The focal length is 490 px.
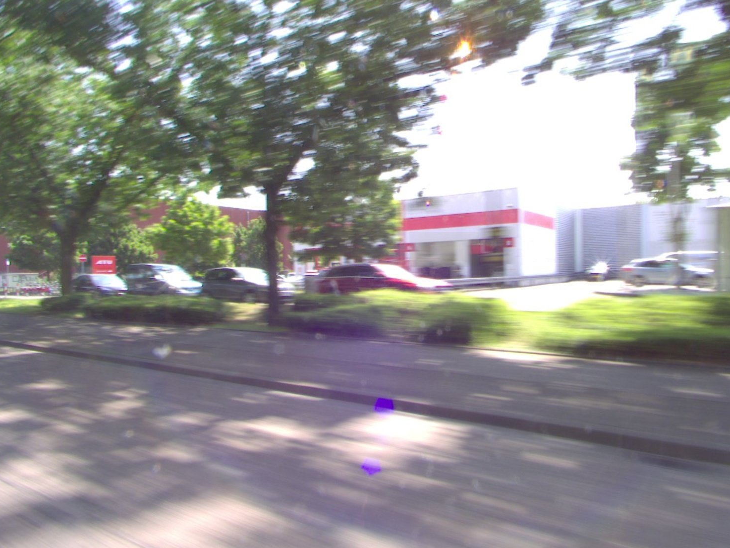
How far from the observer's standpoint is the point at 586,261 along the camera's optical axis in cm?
4803

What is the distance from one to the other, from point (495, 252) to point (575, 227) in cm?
4134

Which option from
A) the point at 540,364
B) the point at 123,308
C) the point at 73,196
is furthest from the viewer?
the point at 73,196

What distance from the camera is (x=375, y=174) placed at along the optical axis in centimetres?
1140

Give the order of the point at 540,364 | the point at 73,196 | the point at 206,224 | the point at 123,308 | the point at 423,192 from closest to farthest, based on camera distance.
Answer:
the point at 540,364 < the point at 423,192 < the point at 123,308 < the point at 73,196 < the point at 206,224

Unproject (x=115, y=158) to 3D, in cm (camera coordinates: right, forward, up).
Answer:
(-869, 1793, 389)

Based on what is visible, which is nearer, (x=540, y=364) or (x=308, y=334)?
(x=540, y=364)

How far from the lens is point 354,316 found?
1034cm

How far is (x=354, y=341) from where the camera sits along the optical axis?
379 inches

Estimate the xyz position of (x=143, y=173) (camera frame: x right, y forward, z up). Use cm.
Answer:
(-811, 1878, 354)

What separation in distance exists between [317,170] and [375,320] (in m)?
3.87

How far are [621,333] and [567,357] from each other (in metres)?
0.92

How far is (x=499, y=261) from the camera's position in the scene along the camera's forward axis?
11.3 m

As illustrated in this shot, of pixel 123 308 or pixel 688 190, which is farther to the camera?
pixel 688 190

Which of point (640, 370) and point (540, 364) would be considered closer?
point (640, 370)

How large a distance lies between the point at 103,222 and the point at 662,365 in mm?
19296

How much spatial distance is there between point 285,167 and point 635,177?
54.3ft

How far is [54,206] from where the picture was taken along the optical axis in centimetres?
1893

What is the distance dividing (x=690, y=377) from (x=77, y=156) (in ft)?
58.6

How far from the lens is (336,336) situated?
33.3ft

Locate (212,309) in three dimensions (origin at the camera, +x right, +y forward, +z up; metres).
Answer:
(-4.10, 13.66, -0.94)

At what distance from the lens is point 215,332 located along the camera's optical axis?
1187 centimetres

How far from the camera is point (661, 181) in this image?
19571mm
